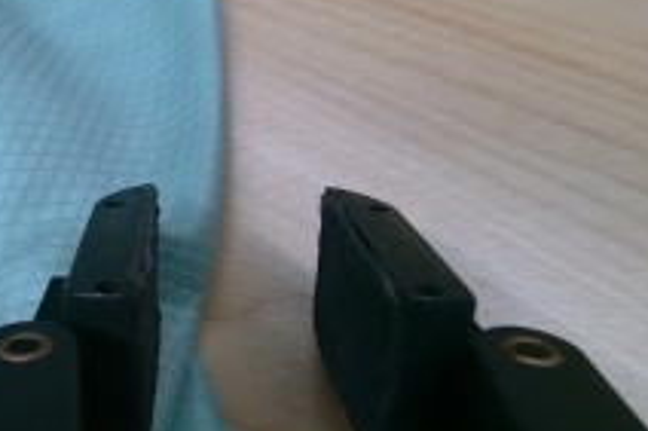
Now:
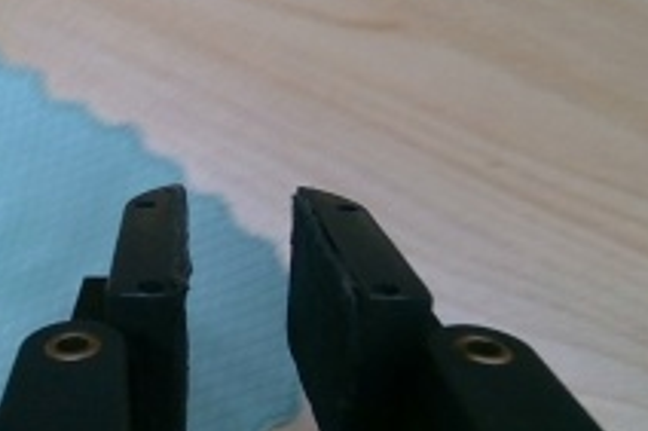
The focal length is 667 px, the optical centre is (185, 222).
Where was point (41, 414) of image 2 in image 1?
on the gripper
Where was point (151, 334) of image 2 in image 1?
on the gripper
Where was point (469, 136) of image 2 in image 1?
out of view
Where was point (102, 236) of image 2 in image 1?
hidden
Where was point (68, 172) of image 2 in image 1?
hidden
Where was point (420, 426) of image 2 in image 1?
on the gripper
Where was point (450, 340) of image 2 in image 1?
on the gripper
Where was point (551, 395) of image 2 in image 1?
on the gripper
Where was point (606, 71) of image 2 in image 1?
out of view
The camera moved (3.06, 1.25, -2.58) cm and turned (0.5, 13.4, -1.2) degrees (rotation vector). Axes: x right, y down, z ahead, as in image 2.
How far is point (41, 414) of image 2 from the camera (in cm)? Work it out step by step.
Same point in image 1: it moves with the camera, so can't triangulate
Estimated depth ~ 6.1 cm
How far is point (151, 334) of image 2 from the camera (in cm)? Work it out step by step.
Same point in image 1: it moves with the camera, so can't triangulate
Estimated depth ~ 7.6 cm
